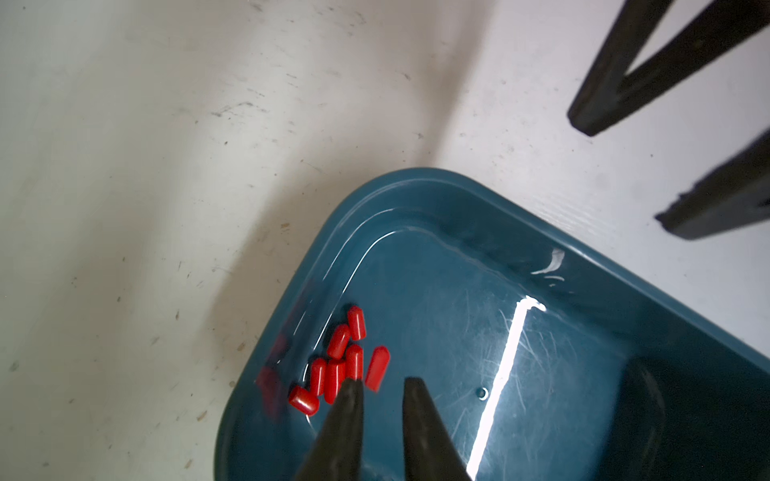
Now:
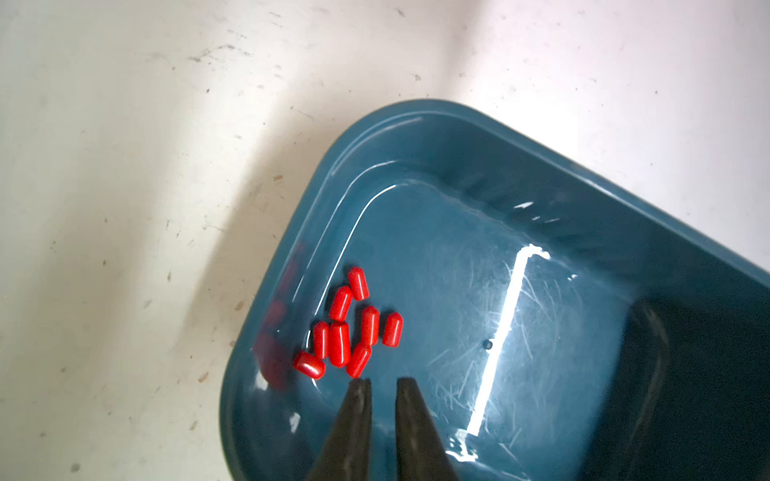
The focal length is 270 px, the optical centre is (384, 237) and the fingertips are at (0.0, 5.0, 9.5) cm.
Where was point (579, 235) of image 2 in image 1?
[574, 294]
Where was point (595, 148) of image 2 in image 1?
[591, 207]
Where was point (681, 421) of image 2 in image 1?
out of view
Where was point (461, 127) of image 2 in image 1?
[461, 193]
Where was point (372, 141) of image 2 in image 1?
[376, 198]
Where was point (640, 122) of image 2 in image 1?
[636, 184]
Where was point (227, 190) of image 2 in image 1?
[237, 236]
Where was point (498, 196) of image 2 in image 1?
[496, 249]
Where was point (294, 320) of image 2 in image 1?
[294, 354]
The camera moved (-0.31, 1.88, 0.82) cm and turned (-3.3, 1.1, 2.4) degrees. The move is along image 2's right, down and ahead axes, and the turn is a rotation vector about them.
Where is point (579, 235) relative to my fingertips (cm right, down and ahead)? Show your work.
Same point in image 1: (574, 294)
Lens distortion: small, but non-square pixels can throw off triangulation
Depth ≈ 15.2 cm
Right of the camera = (x − centre x) × depth / focal length = (579 − 384) × 15.2 / 270 = 11.0 cm
Down from the camera = (y − centre y) × depth / focal length = (235 − 237) × 15.2 / 270 = -0.1 cm
Offset = (right, down, depth) − fingertips = (11.0, -0.1, 15.2) − (0.0, 5.0, 9.5) = (11.0, -5.1, 5.7) cm
Would closing now pinch that exact spot? no
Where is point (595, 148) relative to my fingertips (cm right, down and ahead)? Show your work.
Same point in image 1: (591, 207)
Lens distortion: small, but non-square pixels can throw off triangulation
Depth ≈ 18.0 cm
Right of the camera ≈ 14.2 cm
Down from the camera ≈ -5.6 cm
Offset = (right, down, depth) − fingertips = (14.2, -5.6, 18.0) − (0.0, 5.0, 9.5) = (14.2, -10.6, 8.5) cm
Would closing now pinch that exact spot? no
